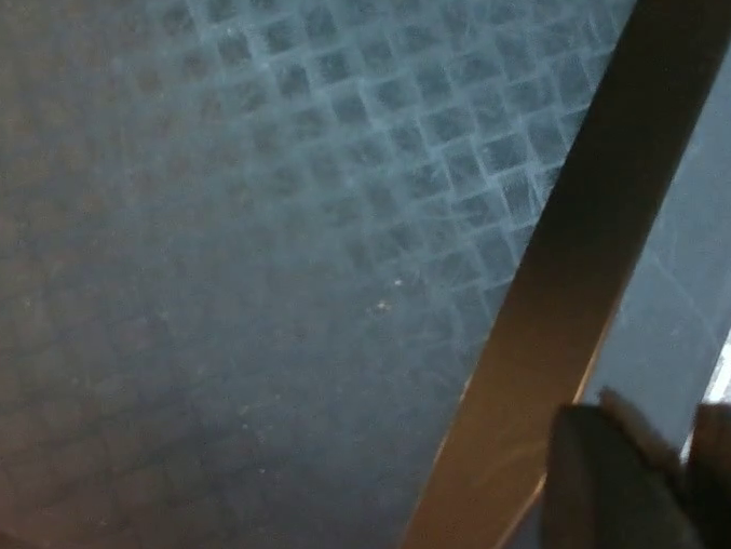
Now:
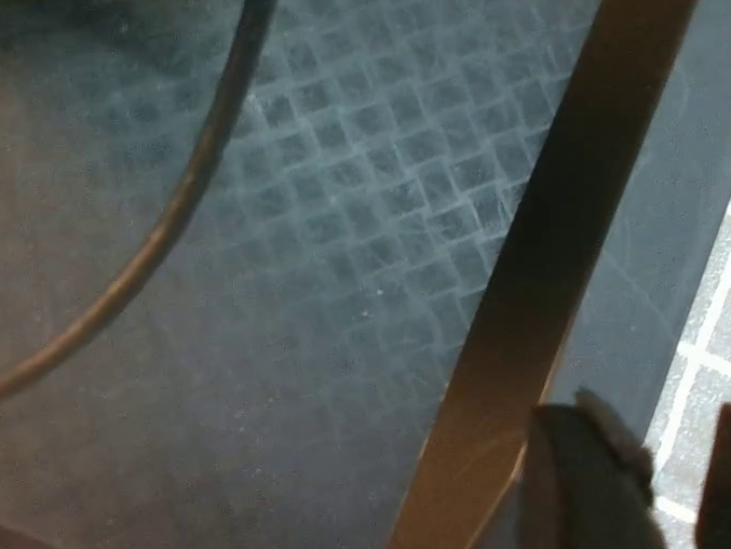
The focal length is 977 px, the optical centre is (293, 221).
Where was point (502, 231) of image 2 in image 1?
[532, 219]
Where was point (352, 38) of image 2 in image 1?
[376, 3]
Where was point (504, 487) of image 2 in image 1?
[530, 499]
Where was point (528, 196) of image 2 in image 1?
[562, 181]
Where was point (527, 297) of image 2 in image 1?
[559, 294]
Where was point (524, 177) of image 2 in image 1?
[558, 161]
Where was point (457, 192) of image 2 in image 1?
[485, 176]
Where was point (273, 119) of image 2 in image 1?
[287, 91]
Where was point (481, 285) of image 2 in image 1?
[507, 277]
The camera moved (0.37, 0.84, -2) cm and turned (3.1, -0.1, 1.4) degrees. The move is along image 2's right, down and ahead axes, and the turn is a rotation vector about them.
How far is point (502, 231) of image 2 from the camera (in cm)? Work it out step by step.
Same point in image 1: (532, 219)
Lens distortion: small
With the camera's turn undone = (532, 219) rotated by (-3.1, 0.1, -1.4) degrees = (535, 266)
Parallax in y = 266 - 231 = 35 px
Pixels from centre = 266 - 221 = 45 px
Depth = (focal length × move down - pixels from centre × move ahead) / parallax = (977 × 0.84 - 45 × (-2)) / 35 = (820.68 - (-90)) / 35 = 910.68 / 35 = 26.0 cm
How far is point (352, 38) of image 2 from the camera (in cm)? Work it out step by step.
Same point in image 1: (376, 3)
Lens distortion: small
With the camera's turn undone = (376, 3) rotated by (-3.1, 0.1, -1.4) degrees = (372, 56)
Parallax in x = 372 - 352 = 20 px
Pixels from centre = 372 - 293 = 79 px
Depth = (focal length × move right - pixels from centre × move ahead) / parallax = (977 × 0.37 - 79 × (-2)) / 20 = (361.49 - (-158)) / 20 = 519.49 / 20 = 26.0 cm
